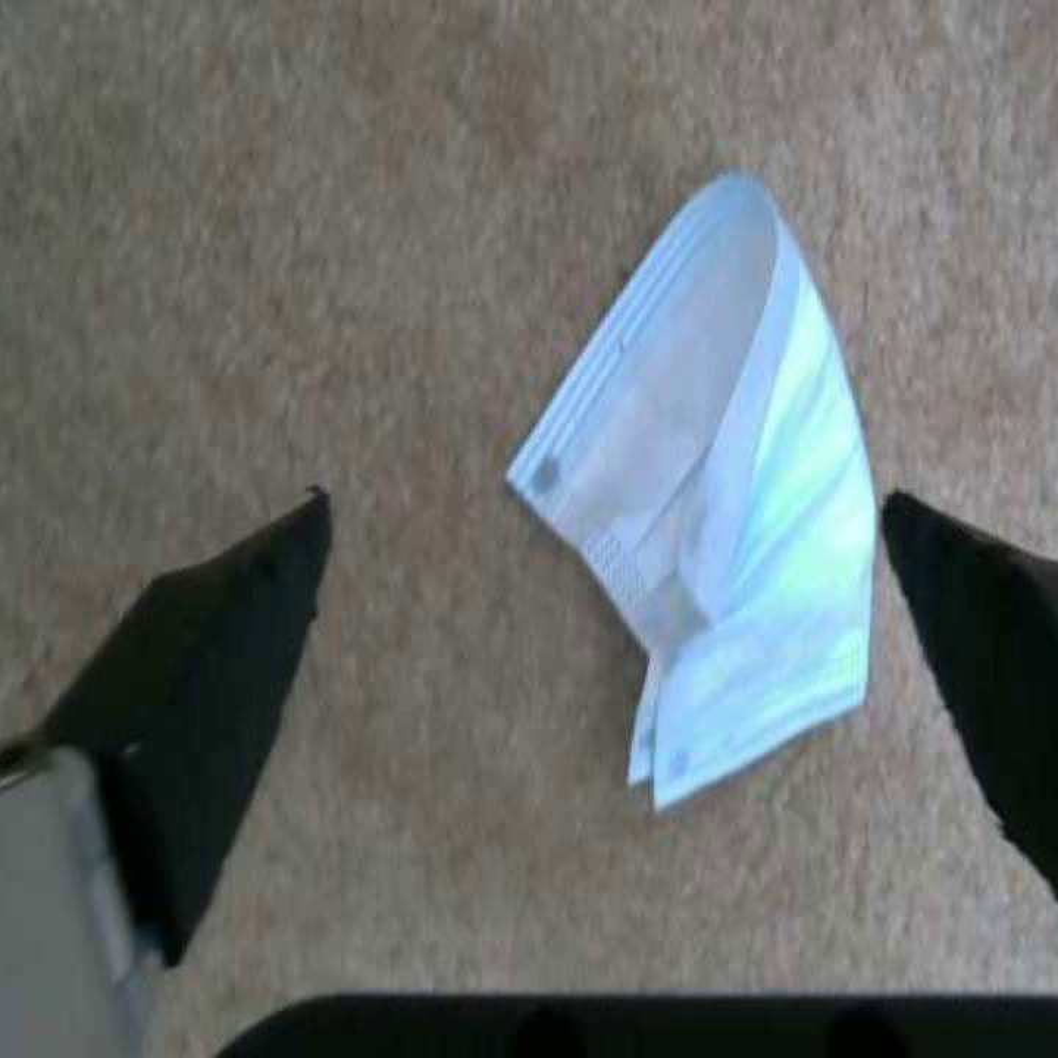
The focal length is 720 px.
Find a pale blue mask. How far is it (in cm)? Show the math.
Position in the image: (729, 516)
Opposite edges: (567, 543), (862, 425)
Apparent span = sqrt((862 - 567)**2 + (543 - 425)**2) = 318 px
True span ~ 9.0 cm
Distance from the camera = focal length * true span / apparent span = 720 * 9.0 / 318 = 20.4 cm
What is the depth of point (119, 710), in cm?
7.6
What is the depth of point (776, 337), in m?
0.196
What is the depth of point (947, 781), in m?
0.258
